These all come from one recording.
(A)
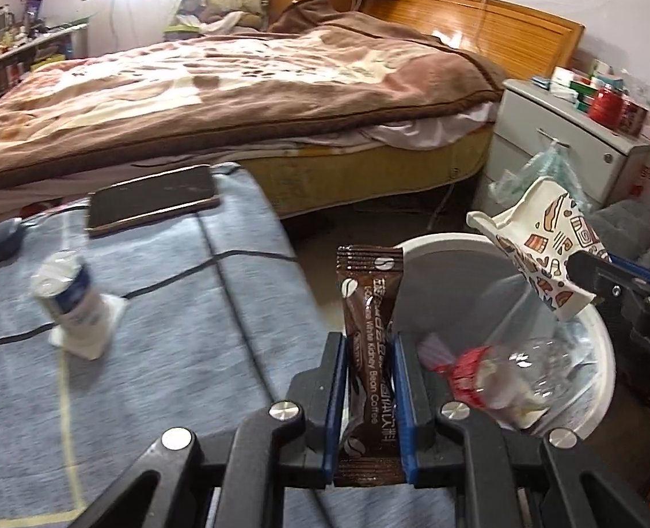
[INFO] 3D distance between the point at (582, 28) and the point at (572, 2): 19 centimetres.
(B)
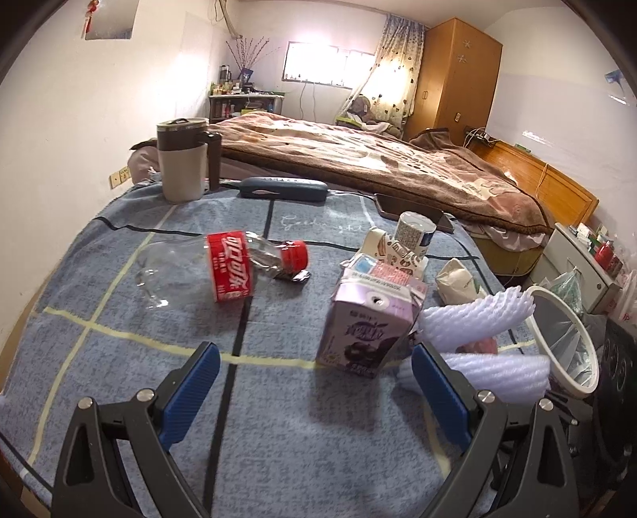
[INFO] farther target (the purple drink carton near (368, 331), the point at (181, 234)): The point at (181, 234).
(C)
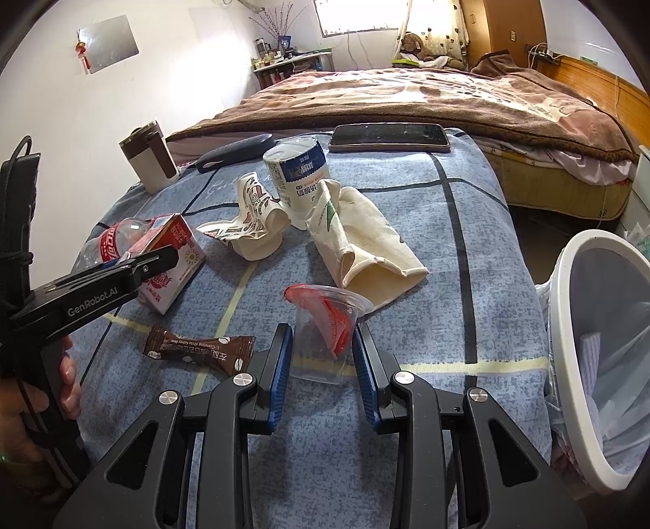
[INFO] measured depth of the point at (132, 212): 36 centimetres.
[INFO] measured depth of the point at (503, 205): 18 centimetres.
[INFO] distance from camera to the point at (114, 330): 18 centimetres.
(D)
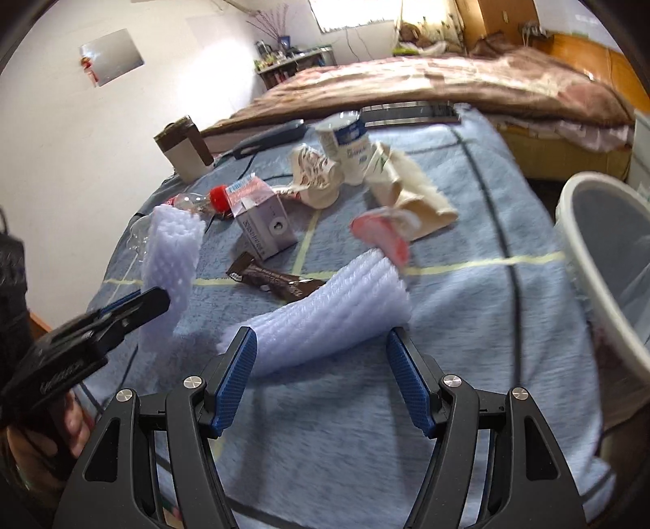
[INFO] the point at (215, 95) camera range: 153 centimetres.
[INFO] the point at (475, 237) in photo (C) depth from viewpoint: 15 centimetres.
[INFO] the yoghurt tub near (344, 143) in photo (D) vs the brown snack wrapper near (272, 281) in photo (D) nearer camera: The brown snack wrapper.
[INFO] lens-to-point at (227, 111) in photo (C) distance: 86 centimetres.
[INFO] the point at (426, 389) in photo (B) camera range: 9 centimetres.
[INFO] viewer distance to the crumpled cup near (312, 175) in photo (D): 22 centimetres.
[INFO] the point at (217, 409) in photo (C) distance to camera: 6 centimetres.
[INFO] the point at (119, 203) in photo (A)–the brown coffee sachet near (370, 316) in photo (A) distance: 35 centimetres.
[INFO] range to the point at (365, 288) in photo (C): 14 centimetres.
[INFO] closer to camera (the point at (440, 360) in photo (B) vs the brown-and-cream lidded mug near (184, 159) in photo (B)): The point at (440, 360) in photo (B).
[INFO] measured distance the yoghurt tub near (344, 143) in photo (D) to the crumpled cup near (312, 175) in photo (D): 4 centimetres.
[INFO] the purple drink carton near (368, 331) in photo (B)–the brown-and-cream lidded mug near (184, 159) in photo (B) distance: 34 centimetres.
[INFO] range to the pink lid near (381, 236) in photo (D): 14 centimetres.
